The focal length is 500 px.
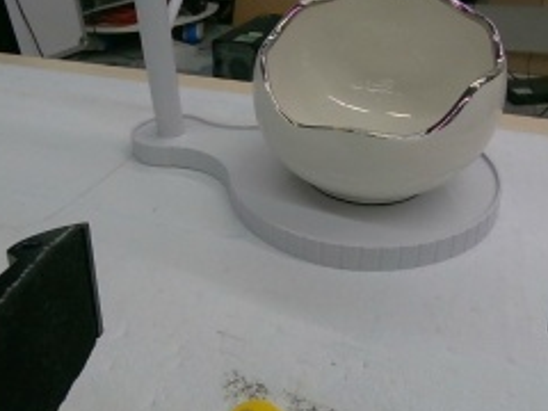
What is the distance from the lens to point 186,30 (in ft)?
9.585

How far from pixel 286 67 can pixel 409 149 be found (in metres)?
0.103

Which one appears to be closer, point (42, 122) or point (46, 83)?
point (42, 122)

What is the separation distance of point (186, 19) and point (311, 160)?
2861mm

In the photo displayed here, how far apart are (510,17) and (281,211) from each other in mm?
2243

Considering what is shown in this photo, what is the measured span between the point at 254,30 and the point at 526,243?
161.1cm

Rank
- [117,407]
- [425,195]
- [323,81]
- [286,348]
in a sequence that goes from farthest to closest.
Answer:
[323,81] → [425,195] → [286,348] → [117,407]

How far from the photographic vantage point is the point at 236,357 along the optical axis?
0.211 m

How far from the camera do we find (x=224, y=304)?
0.782 feet

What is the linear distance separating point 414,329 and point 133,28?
2.788 m

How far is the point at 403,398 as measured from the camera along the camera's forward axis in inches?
7.59

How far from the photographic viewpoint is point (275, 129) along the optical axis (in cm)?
25.8

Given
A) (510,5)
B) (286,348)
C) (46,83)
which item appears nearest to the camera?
(286,348)

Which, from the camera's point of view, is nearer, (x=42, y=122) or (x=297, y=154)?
(x=297, y=154)

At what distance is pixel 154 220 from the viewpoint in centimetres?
29.8

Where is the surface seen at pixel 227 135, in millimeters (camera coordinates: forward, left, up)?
(360, 34, 50)

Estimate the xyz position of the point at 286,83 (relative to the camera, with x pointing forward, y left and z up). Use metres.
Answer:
(0.298, -0.007, 0.072)

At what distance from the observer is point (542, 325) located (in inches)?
8.73

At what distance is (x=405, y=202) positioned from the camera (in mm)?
285

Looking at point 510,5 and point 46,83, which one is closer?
point 46,83

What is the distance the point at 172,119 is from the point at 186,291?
154mm

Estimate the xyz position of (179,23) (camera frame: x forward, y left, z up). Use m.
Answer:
(2.842, 0.537, 1.027)

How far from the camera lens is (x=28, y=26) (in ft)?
7.277
